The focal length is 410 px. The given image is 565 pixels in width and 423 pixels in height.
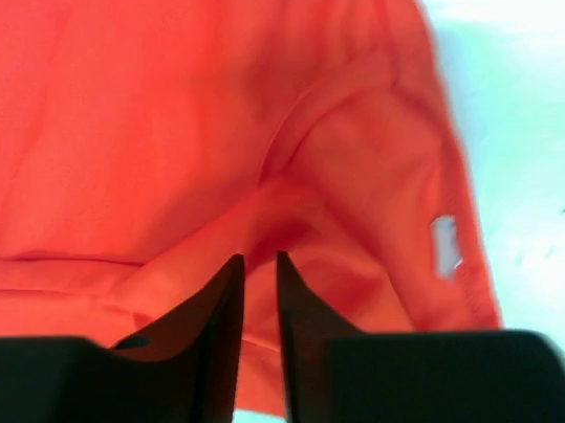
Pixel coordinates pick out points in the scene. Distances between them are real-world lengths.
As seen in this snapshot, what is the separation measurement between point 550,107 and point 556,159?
22 millimetres

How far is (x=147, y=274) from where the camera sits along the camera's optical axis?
0.235 m

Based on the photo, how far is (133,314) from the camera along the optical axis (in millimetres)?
249

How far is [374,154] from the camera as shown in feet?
0.612

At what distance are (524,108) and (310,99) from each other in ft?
0.290

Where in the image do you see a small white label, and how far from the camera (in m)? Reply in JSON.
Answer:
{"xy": [444, 245], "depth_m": 0.193}

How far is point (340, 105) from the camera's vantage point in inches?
7.39

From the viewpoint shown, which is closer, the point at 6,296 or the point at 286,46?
the point at 286,46

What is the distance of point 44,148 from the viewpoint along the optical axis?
254 millimetres

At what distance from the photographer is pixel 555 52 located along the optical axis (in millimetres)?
157

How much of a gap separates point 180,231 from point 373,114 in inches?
4.81

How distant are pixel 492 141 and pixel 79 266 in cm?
24.4

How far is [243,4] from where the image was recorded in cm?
18.9

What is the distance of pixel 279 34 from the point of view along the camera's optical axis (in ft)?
0.621

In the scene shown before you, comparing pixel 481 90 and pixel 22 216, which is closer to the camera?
pixel 481 90

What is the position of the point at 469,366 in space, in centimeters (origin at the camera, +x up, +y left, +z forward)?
(-1.2, -1.5, 3.2)

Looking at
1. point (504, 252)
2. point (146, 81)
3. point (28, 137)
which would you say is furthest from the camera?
point (28, 137)

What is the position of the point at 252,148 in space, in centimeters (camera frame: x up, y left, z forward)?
(3.2, 1.5, 20.6)
